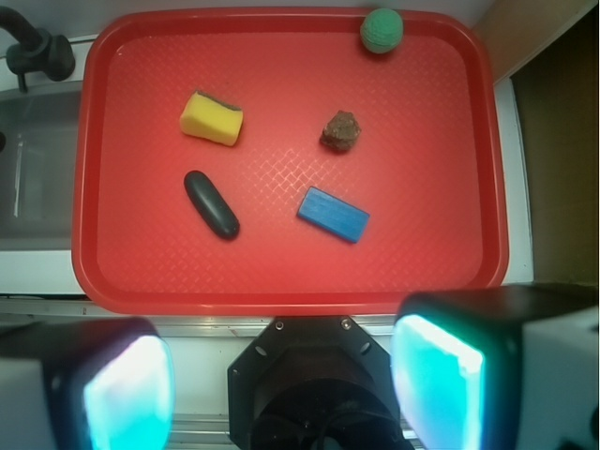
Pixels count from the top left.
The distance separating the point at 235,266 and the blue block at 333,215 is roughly 98 mm.
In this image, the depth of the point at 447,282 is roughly 276 mm.
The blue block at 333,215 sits 270 mm from the camera.
